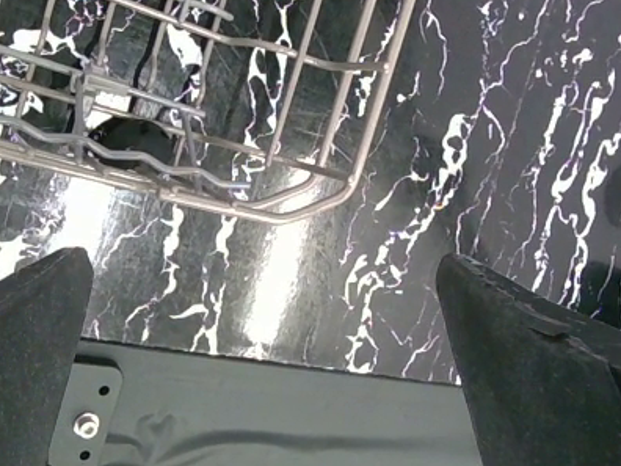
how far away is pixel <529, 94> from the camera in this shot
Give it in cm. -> I'd estimate 48.4 centimeters.
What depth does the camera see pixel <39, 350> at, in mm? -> About 115 millimeters.
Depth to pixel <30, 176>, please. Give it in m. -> I'd estimate 0.312 meters.
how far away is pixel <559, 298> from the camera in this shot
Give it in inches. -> Estimated at 22.0 inches.
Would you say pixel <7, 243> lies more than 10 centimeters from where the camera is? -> yes
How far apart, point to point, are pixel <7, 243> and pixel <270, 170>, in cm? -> Just about 15.9 centimeters.
